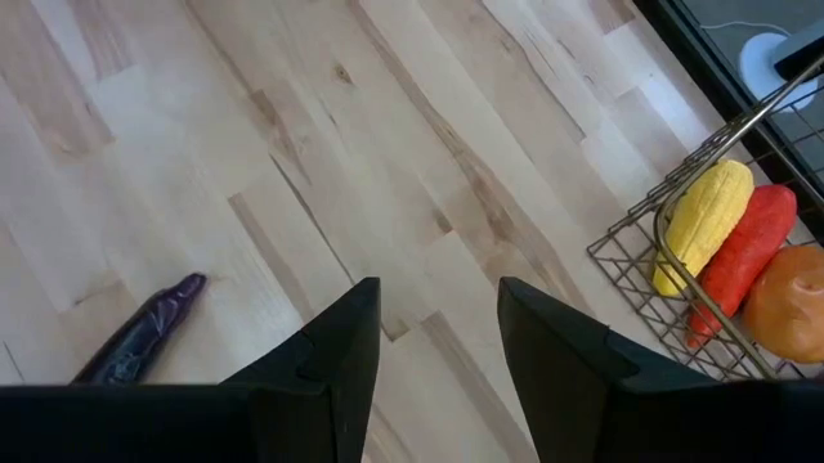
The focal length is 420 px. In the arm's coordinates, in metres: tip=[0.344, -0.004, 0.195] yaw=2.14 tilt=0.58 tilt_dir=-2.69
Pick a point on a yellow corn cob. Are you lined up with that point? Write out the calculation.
Yellow corn cob: at (711, 207)
Where the gripper would land: (403, 313)
Offset right in the image ≈ 0.231 m
Offset up in the image ≈ 0.078 m
Image right, in the arm's axes = (cos(yaw), sin(yaw)) = (cos(2.14), sin(2.14)) = (-0.539, 0.842)
Image up, in the arm's axes = (-sin(yaw), cos(yaw)) = (-0.842, -0.539)
Move = offset right × image right + offset up × image up = 0.231 × (-0.539, 0.842) + 0.078 × (-0.842, -0.539) = (-0.190, 0.152) m
Target = tip + move = (0.344, -0.004) + (-0.190, 0.152) = (0.154, 0.148) m
Length of the move = √((-0.190)² + 0.152²) = 0.243 m
Lined up (within 0.02 m)? 0.243 ≥ 0.02, so no
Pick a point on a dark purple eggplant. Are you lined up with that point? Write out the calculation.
Dark purple eggplant: at (119, 365)
Where the gripper would land: (403, 313)
Offset right in the image ≈ -0.174 m
Offset up in the image ≈ -0.032 m
Image right, in the arm's axes = (cos(yaw), sin(yaw)) = (cos(2.14), sin(2.14)) = (-0.539, 0.842)
Image up, in the arm's axes = (-sin(yaw), cos(yaw)) = (-0.842, -0.539)
Move = offset right × image right + offset up × image up = -0.174 × (-0.539, 0.842) + (-0.032) × (-0.842, -0.539) = (0.121, -0.129) m
Target = tip + move = (0.344, -0.004) + (0.121, -0.129) = (0.465, -0.133) m
Length of the move = √(0.121² + (-0.129)²) = 0.177 m
Lined up (within 0.02 m)? 0.177 ≥ 0.02, so no
